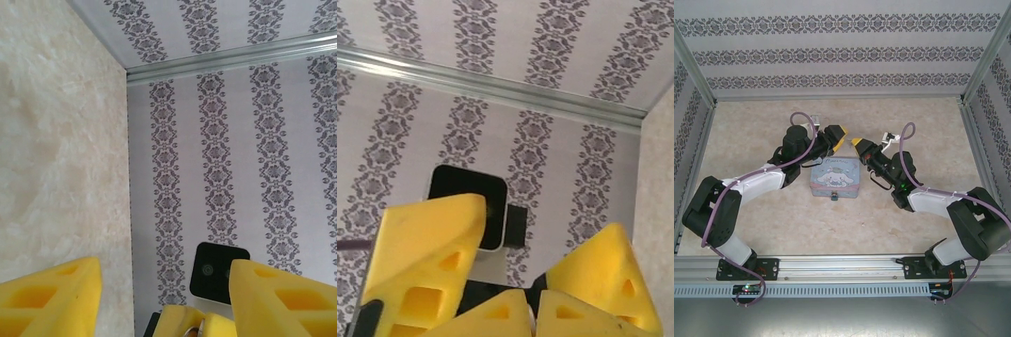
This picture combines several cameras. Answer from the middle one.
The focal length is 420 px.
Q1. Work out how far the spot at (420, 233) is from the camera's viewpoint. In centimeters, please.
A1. The depth is 12.2 centimeters.

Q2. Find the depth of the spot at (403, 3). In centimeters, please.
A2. Maybe 68.9 centimeters.

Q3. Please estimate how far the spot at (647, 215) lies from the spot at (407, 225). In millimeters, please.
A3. Around 603 millimeters, point to point.

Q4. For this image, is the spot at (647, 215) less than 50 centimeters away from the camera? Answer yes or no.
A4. No.

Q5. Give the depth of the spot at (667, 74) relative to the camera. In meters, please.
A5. 0.710 meters.

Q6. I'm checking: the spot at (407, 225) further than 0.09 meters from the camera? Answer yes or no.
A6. Yes.

